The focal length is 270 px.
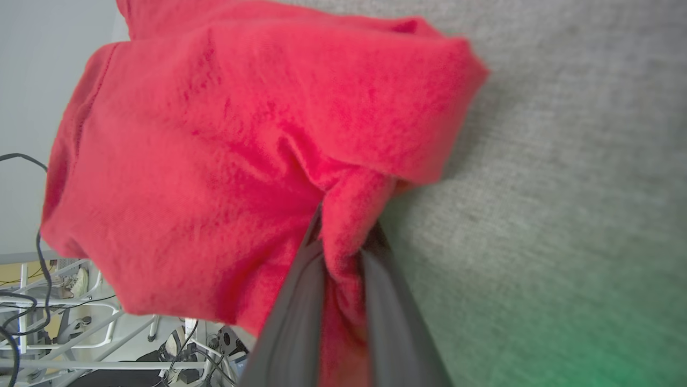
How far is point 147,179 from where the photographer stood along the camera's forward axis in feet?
0.415

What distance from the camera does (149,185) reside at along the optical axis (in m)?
0.125

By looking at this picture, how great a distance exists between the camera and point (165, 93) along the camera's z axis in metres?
0.124
